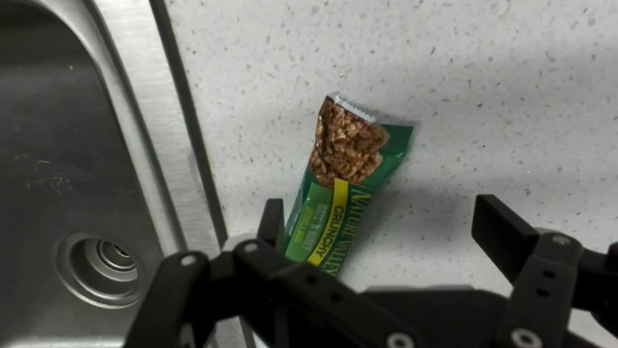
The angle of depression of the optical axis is 65°.
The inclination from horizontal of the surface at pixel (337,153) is 31°.
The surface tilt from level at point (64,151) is 2°.
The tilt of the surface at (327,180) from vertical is 79°.
